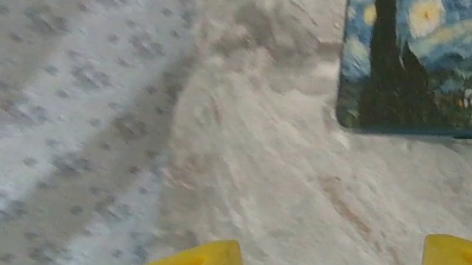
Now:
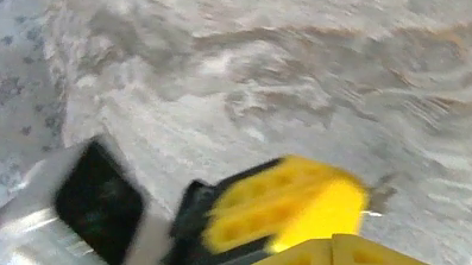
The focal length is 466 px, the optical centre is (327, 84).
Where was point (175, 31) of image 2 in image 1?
[304, 33]
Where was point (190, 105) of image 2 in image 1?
[293, 99]
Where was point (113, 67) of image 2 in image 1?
[241, 53]
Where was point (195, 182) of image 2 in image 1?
moved
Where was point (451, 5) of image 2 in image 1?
out of view
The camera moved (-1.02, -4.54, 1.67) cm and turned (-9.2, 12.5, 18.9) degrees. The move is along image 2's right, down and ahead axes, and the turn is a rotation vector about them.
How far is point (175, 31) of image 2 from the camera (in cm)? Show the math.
Match in image 1: (304, 33)
Lens distortion: small
Without the rotation = (304, 33) rotated by (9.2, -12.5, -18.9) degrees = (169, -19)
Parallax in y = -19 − 31 = -50 px
Pixels from centre = -19 − 84 = -103 px
Depth = (focal length × move down − pixels from centre × move ahead) / parallax = (466 × (-4.54) − (-103) × 1.67) / (-50) = (-2115.64 − (-172.01)) / (-50) = -1943.63 / (-50) = 38.9 cm
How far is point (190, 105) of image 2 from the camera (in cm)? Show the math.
Match in image 1: (293, 99)
Lens distortion: small
Without the rotation = (293, 99) rotated by (9.2, -12.5, -18.9) degrees = (183, 52)
Parallax in y = 52 − 105 = -53 px
Pixels from centre = 52 − 84 = -32 px
Depth = (focal length × move down − pixels from centre × move ahead) / parallax = (466 × (-4.54) − (-32) × 1.67) / (-53) = (-2115.64 − (-53.44)) / (-53) = -2062.2 / (-53) = 38.9 cm
